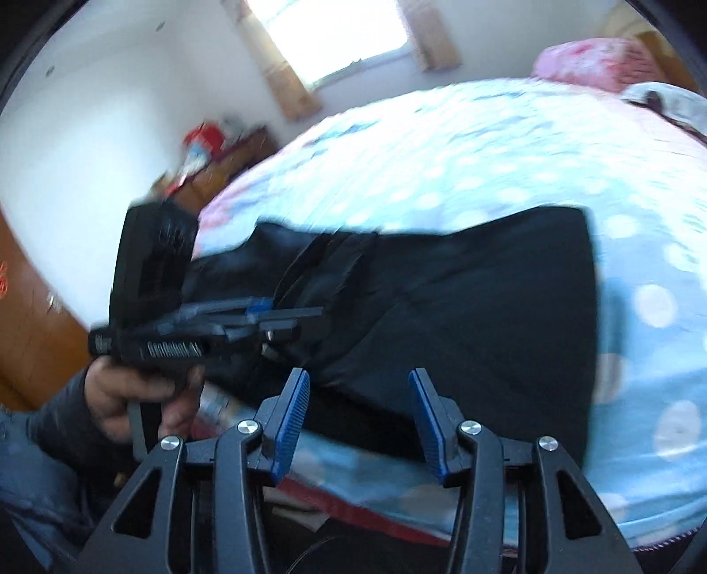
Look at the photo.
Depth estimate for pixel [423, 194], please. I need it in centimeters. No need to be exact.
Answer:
28
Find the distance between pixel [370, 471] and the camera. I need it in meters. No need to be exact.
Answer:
0.13
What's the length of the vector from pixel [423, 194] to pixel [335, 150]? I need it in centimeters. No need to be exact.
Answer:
45
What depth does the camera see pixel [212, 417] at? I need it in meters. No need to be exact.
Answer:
0.23
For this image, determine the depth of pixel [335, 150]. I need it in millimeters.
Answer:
618
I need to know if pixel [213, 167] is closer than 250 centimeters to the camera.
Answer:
yes
